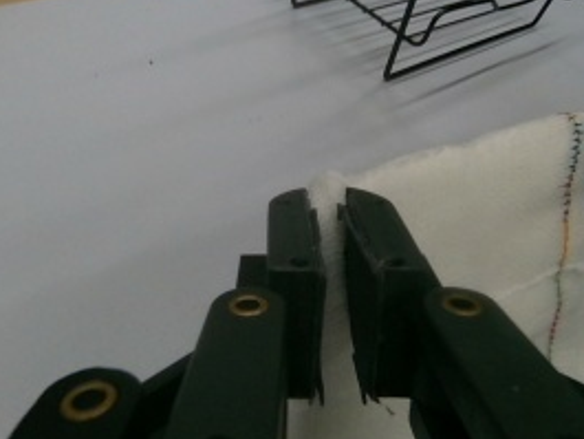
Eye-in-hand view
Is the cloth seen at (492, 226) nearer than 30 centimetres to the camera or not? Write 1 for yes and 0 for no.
1

